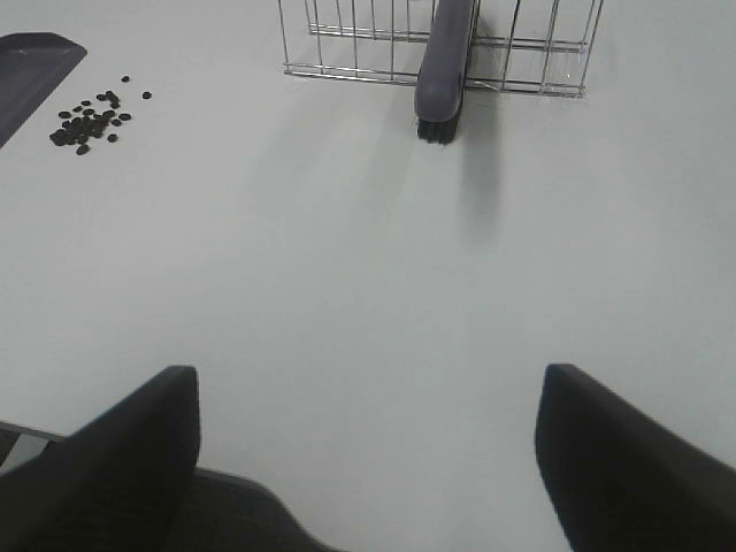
| the brush handle at (438,97) lateral side | right |
